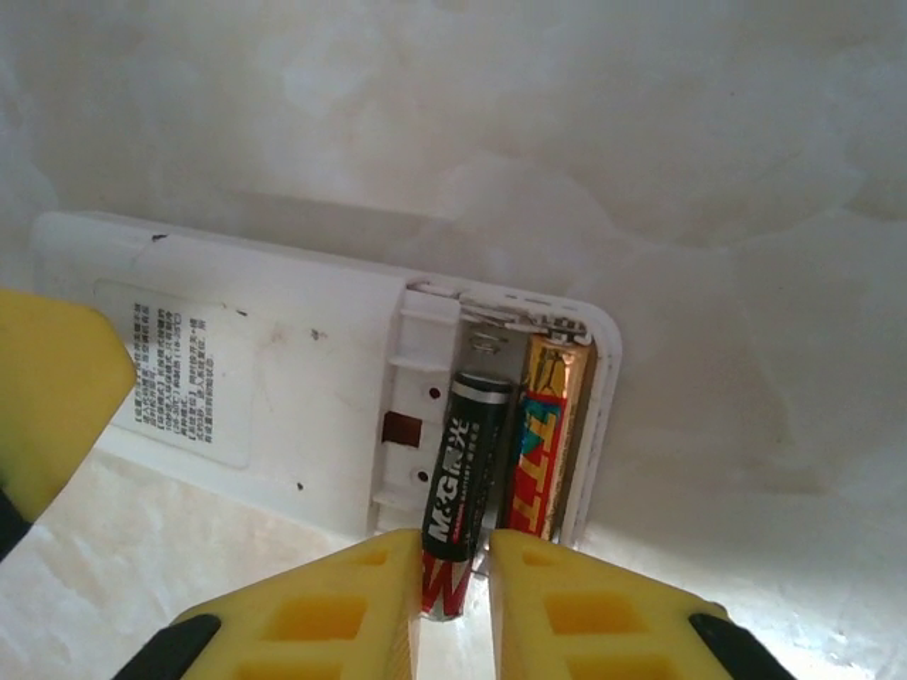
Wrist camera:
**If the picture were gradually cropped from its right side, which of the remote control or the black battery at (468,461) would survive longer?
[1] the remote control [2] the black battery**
[1] the remote control

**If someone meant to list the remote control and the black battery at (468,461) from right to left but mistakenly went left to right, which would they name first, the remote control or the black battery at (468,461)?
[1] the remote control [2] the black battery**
[1] the remote control

